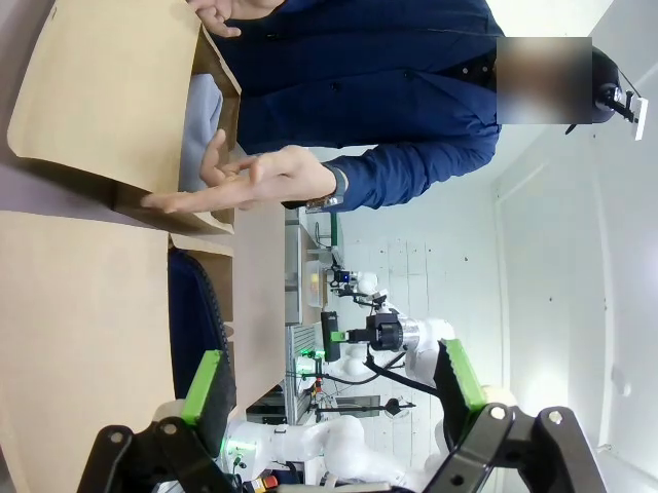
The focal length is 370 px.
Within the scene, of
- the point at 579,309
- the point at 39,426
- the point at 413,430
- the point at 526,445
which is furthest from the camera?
the point at 413,430

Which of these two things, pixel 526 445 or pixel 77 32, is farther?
pixel 77 32

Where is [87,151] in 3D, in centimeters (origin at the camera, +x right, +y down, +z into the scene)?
(-18.6, -7.8, 23.8)

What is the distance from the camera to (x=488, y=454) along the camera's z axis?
7.8cm

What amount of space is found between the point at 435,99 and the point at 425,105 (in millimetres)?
22

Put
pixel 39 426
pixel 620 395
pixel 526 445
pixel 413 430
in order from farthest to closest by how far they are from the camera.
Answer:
pixel 413 430 → pixel 620 395 → pixel 39 426 → pixel 526 445

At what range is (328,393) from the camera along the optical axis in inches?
99.81

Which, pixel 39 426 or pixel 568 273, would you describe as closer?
pixel 39 426

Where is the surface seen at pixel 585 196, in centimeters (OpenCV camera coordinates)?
(177.0, -38.2, 212.7)

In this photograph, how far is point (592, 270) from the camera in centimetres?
204.1

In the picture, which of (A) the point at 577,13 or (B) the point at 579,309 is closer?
(A) the point at 577,13

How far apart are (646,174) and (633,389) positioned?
1.21 metres

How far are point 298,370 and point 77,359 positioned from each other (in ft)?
6.24

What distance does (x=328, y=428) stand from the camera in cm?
96.0

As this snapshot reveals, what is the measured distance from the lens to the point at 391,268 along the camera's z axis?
147.27 inches

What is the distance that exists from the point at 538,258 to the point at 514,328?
0.79 metres

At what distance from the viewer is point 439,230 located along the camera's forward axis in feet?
12.42

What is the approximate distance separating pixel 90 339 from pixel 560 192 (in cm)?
301.5

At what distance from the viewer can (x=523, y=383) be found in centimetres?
291.9

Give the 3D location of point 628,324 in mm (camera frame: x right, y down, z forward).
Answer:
(1730, 416, 1624)

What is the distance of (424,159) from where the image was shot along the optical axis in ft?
2.07

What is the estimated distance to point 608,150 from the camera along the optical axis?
182.4 cm

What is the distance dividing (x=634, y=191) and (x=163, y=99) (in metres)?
2.30
